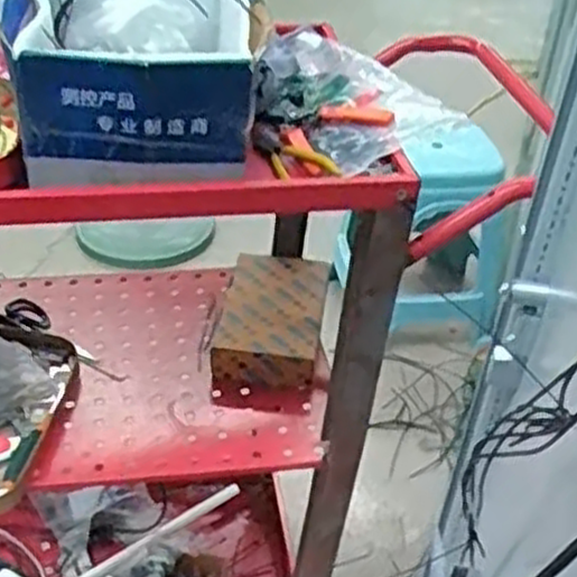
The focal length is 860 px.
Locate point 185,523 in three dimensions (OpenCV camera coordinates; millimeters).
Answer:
(-182, 417, 1489)

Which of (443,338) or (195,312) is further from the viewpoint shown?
(443,338)

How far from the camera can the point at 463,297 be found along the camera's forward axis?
2.088 m

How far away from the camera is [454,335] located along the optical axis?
6.970ft

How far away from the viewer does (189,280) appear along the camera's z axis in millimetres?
1258

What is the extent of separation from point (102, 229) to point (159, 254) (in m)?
0.164

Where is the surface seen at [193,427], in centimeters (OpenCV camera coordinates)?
(-11.6, 17.0, 103.4)

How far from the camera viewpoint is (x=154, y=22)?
2.890ft

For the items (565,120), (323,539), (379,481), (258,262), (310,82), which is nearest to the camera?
(565,120)

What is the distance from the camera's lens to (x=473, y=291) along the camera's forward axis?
2070 mm

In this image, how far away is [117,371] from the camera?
1099 mm

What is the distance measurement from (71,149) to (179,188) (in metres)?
0.100

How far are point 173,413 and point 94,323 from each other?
0.623 feet

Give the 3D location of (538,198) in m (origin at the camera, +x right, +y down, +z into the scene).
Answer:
(0.227, -0.081, 0.802)

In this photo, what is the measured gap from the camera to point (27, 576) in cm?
133.8

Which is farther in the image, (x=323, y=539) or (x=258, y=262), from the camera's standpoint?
(x=258, y=262)

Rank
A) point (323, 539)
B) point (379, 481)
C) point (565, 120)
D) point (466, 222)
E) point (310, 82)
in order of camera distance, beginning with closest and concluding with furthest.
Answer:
point (565, 120) < point (466, 222) < point (310, 82) < point (323, 539) < point (379, 481)

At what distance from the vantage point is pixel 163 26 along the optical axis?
0.887m

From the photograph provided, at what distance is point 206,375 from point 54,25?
46.0 centimetres

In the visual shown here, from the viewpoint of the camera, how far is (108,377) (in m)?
1.090

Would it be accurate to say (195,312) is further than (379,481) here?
No

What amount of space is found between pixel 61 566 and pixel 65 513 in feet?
0.291

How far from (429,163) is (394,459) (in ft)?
2.064
